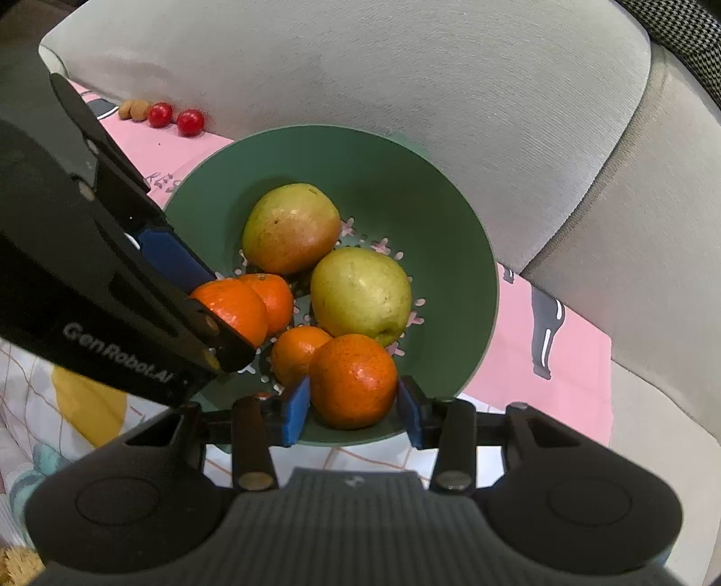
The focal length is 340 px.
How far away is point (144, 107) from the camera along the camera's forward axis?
0.28 metres

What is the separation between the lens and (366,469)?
0.19 m

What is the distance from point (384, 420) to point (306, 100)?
0.842ft

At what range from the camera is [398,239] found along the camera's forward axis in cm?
25.6

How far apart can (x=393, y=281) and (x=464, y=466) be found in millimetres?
139

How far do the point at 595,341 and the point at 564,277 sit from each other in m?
0.08

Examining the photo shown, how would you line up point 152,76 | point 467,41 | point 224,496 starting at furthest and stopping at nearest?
1. point 152,76
2. point 467,41
3. point 224,496

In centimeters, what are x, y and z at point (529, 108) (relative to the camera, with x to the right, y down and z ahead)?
(12.9, -15.0, 20.0)

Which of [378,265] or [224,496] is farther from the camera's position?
[378,265]

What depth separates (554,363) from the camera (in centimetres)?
25.8

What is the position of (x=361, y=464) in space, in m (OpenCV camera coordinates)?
(0.001, 0.101, 0.194)

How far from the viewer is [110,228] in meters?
0.07

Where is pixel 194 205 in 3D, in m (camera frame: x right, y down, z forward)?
(-0.101, -0.060, 0.180)

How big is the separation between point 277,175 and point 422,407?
186mm

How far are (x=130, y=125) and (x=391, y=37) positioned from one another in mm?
299

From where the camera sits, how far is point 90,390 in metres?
0.16

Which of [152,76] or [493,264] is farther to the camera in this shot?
[152,76]

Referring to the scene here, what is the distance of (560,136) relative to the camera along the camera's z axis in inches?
8.05

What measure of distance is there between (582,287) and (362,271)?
238 millimetres

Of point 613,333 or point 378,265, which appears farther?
point 613,333

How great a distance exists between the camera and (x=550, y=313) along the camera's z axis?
0.923ft

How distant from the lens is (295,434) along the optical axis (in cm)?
10.4

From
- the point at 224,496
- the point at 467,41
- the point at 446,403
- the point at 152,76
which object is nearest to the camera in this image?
the point at 224,496
